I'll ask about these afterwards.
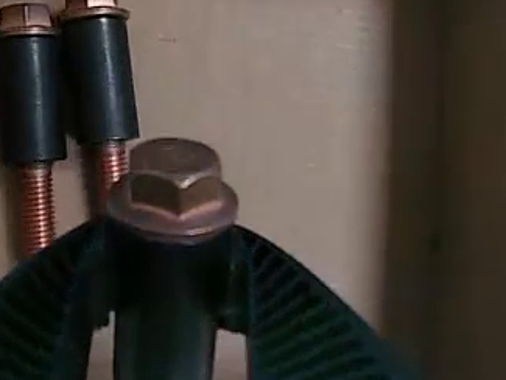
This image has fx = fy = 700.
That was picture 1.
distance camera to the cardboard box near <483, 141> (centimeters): 20.5
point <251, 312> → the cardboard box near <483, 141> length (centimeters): 12.3
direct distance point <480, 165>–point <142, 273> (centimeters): 12.4
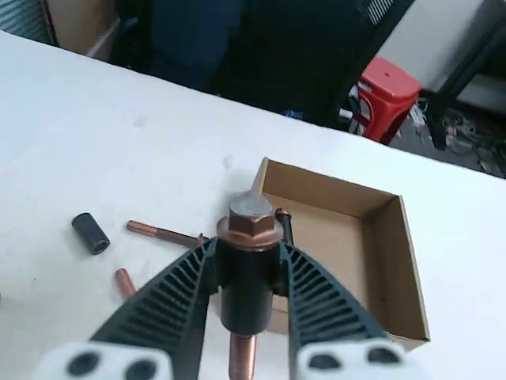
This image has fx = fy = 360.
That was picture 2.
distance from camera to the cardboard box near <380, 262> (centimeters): 36.7
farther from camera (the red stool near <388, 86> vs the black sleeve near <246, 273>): red stool
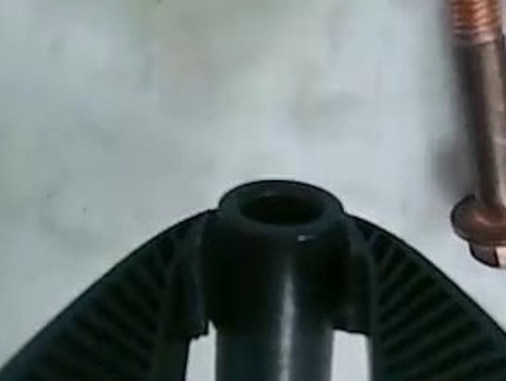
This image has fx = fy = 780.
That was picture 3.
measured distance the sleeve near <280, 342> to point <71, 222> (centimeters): 6.5
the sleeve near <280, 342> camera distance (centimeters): 12.5
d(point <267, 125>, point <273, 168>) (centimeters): 1.0
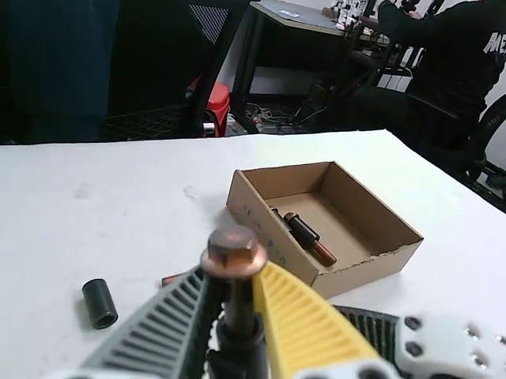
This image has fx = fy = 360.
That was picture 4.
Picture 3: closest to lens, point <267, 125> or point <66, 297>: point <267, 125>
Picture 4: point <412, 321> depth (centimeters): 12.6
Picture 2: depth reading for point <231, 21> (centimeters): 49.6
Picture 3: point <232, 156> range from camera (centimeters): 15.9
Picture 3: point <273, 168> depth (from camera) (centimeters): 15.9
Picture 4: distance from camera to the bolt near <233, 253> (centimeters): 10.7
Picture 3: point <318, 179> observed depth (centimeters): 15.9
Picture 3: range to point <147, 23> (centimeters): 14.7
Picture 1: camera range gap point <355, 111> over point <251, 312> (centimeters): 11.7
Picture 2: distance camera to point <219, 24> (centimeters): 48.8
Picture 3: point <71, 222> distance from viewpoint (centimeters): 17.1
